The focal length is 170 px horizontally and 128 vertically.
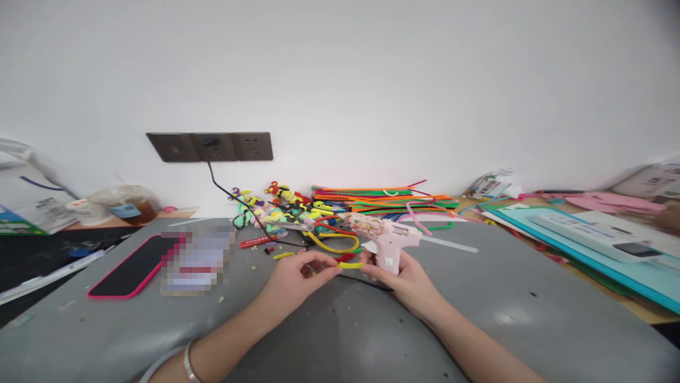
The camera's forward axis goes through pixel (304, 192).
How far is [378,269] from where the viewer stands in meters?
0.23

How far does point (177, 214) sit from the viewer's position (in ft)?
1.60

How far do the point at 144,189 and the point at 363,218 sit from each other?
0.56 m

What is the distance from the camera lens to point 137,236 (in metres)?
0.38

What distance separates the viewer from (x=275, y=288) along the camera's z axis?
0.21 meters

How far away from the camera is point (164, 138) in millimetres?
355

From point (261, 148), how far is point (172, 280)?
0.36 meters

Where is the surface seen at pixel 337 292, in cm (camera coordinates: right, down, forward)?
(5.2, 20.9, 26.1)

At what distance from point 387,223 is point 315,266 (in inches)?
5.73

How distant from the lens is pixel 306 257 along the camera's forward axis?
0.24m

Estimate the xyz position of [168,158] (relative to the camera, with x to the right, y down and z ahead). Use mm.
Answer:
(-312, -104, 381)

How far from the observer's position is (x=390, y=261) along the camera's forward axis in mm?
227

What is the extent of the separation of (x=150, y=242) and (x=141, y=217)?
0.517ft

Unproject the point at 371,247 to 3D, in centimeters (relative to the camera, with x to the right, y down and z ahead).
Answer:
(9.9, 10.8, 24.4)

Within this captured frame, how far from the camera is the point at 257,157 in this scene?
0.40m

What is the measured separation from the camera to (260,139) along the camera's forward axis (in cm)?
36.9

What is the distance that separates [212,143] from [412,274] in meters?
0.46

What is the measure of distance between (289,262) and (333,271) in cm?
6.3
